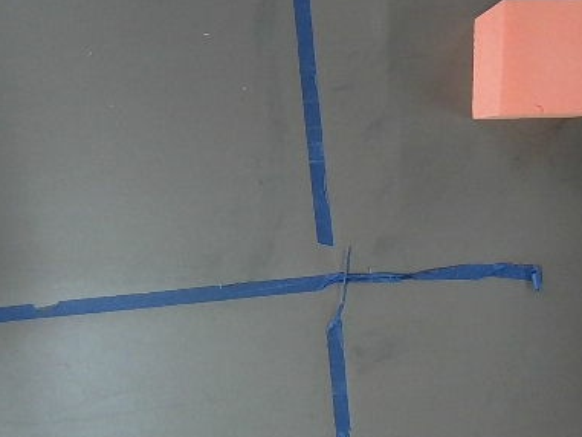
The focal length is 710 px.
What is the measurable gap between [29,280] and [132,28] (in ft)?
0.560

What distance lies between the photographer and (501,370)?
0.455 m

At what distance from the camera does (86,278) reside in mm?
455

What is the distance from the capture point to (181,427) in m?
0.464

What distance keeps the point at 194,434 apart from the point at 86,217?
158mm

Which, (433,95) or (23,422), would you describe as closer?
(433,95)

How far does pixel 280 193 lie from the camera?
446 millimetres

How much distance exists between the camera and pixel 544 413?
1.501 ft

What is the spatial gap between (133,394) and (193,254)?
0.335 ft

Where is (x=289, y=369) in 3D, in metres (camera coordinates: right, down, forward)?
(-0.001, 0.098, 0.458)

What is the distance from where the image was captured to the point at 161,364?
0.460 m

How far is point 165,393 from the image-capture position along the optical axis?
46.2 cm

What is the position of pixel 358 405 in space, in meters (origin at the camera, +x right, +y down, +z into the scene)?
(0.044, 0.123, 0.460)

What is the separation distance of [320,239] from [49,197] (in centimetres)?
17.1

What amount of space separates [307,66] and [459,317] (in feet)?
0.606

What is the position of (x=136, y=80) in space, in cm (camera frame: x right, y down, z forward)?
(-9.4, -8.4, 44.1)

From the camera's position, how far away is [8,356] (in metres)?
0.462

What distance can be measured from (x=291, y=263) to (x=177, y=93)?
126mm

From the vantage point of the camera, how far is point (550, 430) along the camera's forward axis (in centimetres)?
45.8
